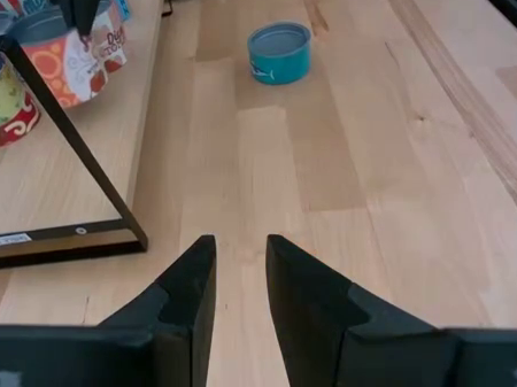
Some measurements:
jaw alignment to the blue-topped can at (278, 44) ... right 6.6 centimetres, up 6.1 centimetres
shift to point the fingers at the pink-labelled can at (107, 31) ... left 10.5 centimetres, up 7.2 centimetres
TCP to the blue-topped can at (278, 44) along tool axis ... 31.8 centimetres
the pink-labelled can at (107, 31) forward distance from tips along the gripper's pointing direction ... 29.1 centimetres
